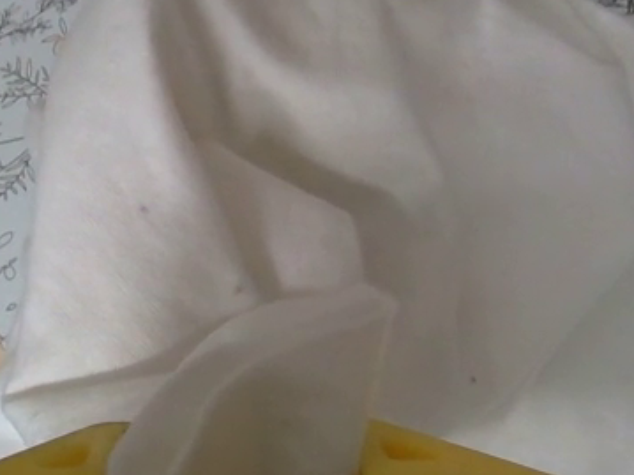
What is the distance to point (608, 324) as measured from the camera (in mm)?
205

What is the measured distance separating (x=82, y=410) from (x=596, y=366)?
143 millimetres

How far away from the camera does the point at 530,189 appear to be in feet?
0.650

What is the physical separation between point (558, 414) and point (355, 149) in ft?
0.321

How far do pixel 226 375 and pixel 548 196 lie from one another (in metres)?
0.139

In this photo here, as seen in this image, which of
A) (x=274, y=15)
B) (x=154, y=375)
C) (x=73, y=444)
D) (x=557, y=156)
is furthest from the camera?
(x=557, y=156)

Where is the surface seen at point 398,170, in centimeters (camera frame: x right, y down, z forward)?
(1.8, -1.6, 16.1)

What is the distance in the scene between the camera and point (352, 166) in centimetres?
16.0

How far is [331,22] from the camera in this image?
6.45 inches

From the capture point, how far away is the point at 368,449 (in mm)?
83

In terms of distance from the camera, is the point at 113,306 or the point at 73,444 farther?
the point at 113,306

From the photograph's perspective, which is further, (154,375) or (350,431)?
(154,375)

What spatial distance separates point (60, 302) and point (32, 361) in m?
0.012

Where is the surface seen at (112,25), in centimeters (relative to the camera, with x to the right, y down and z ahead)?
(-4.3, -4.5, 13.9)

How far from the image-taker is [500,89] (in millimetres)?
197

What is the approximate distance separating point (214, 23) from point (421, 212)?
0.211 feet

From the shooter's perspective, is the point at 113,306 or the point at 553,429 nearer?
the point at 113,306

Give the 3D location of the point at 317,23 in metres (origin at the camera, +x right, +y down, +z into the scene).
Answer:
(0.000, -0.051, 0.163)

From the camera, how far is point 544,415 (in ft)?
0.661

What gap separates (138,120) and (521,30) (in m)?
0.118

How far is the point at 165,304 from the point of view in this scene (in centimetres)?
12.6

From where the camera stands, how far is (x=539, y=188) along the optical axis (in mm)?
198

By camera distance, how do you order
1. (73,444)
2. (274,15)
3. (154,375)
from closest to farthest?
1. (73,444)
2. (154,375)
3. (274,15)
